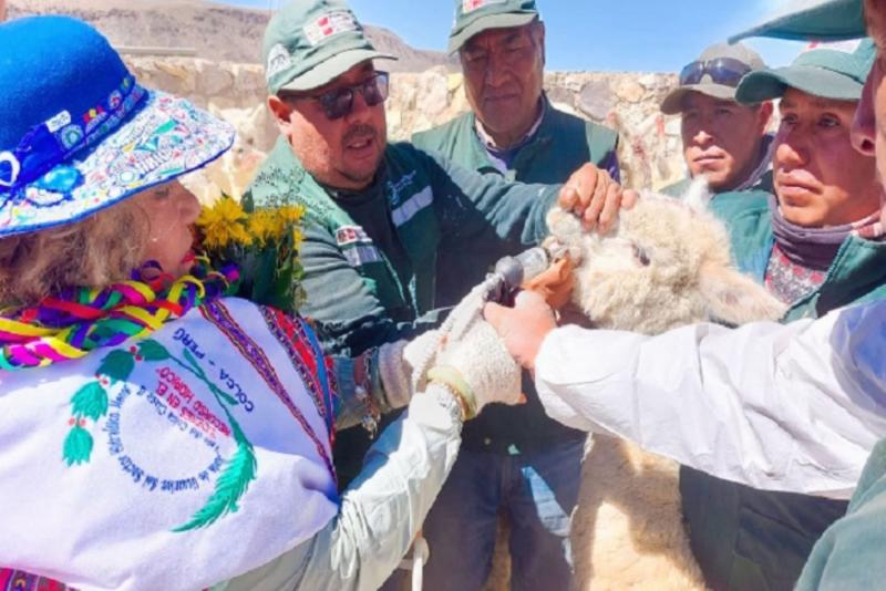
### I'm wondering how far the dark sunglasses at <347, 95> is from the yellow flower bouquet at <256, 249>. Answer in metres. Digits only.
0.36

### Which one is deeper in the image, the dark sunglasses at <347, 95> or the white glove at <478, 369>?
dark sunglasses

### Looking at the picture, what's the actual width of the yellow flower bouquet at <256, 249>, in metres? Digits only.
0.18

